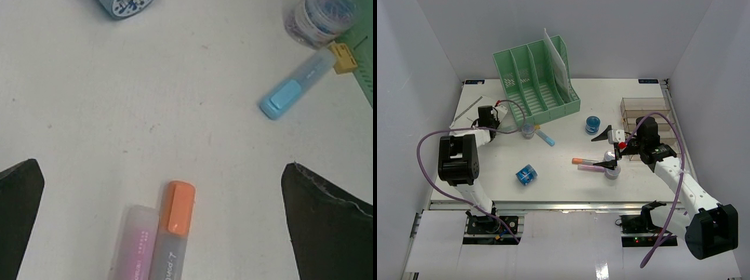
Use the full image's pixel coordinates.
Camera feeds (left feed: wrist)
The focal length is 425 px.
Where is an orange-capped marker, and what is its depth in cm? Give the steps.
Position in the image: (170, 255)
Edge pixels: (152, 256), (183, 262)
Size in the image = √((183 − 152)² + (262 − 256)²) = 32 px
Real size ≈ 2.4 cm
Distance = focal length × real size / size in the image = 425 × 2.4 / 32 = 31.9 cm
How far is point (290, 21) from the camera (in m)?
0.47
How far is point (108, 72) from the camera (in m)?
0.39
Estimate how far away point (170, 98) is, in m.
0.40
